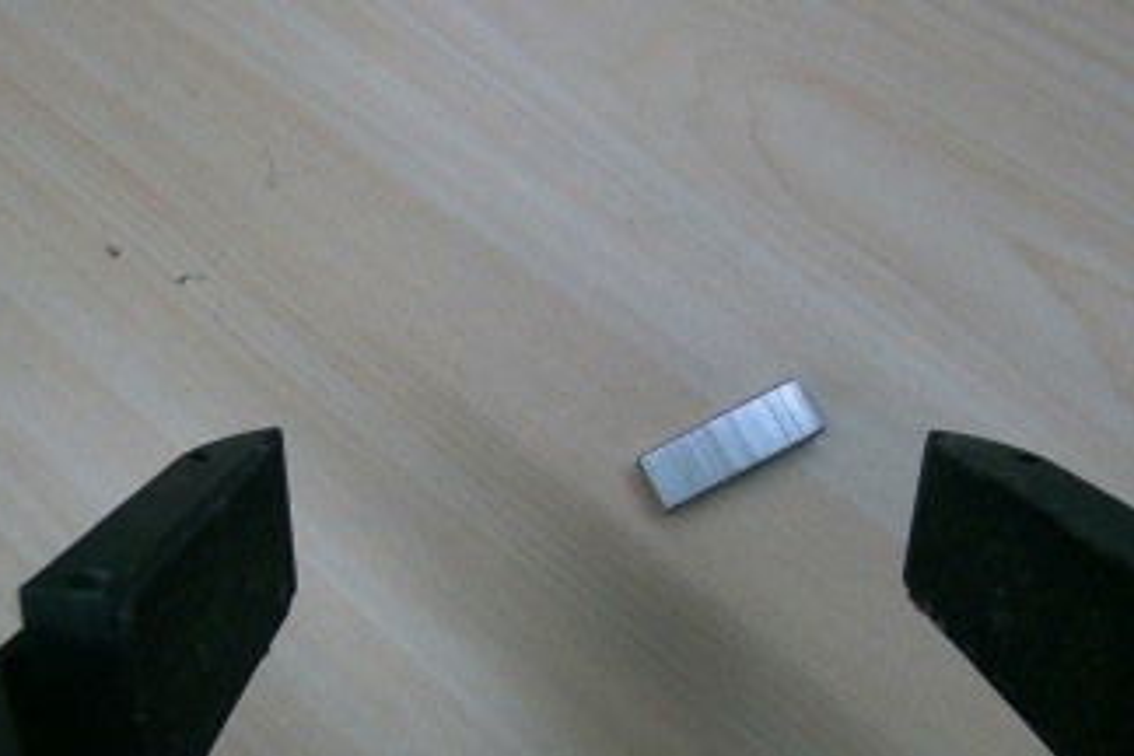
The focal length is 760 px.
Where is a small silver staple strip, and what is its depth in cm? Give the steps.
Position in the image: (768, 425)
Opposite edges: (651, 484), (810, 404)
Apparent size = sqrt((810 - 651)**2 + (484 - 404)**2) = 178 px
Real size ~ 3.6 cm
Distance = focal length * real size / apparent size = 760 * 3.6 / 178 = 15.4 cm
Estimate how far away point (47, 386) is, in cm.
17.5
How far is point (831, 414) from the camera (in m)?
0.159
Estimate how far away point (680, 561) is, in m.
0.154
